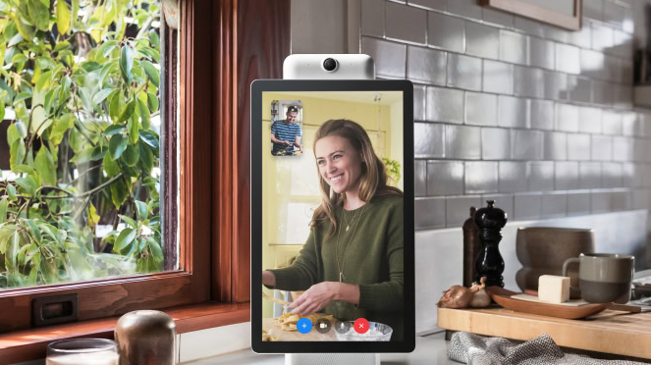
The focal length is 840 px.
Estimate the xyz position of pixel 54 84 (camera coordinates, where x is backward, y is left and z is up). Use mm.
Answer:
(-1431, 459, 165)

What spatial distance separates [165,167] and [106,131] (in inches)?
5.5

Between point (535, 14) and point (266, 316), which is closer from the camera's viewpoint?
point (266, 316)

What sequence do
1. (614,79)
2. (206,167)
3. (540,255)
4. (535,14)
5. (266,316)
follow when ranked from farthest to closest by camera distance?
(614,79)
(535,14)
(540,255)
(206,167)
(266,316)

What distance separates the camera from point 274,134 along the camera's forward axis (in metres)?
1.37

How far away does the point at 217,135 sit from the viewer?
5.28 feet

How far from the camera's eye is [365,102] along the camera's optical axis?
1.37 meters

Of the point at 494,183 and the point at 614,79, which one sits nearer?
the point at 494,183

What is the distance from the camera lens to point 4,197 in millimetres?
1369

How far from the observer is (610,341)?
1.42 meters

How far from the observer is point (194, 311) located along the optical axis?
1.52 meters

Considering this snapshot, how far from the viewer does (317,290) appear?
4.42 feet

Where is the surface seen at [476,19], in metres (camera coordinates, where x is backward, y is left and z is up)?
(-2.14, -0.38, 0.41)

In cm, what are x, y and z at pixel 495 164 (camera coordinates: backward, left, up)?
(-222, -45, 5)

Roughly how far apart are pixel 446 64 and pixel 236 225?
741 millimetres

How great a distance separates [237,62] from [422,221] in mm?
627

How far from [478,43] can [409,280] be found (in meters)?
0.97

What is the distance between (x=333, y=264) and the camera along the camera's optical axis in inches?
53.2

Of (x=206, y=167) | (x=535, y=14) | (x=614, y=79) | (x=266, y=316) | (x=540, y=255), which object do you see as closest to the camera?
(x=266, y=316)

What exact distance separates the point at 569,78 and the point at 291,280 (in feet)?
4.93

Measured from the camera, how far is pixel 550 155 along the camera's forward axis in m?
2.46

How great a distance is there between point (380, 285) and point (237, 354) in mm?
354

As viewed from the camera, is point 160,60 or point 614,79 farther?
point 614,79
